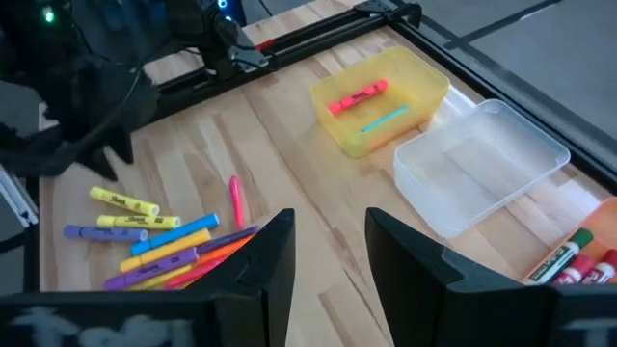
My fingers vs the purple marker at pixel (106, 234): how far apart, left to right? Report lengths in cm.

Left by 29cm

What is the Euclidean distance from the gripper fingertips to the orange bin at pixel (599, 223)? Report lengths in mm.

About 425mm

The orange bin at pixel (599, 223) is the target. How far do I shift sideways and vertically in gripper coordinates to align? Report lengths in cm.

Right by 33cm, then down by 13cm

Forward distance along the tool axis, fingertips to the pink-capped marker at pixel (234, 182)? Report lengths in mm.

About 342mm

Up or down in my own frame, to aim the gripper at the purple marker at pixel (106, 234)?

Down

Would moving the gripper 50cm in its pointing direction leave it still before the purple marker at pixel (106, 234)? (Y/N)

N

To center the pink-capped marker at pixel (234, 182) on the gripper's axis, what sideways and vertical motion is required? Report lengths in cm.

Left by 12cm, then down by 13cm

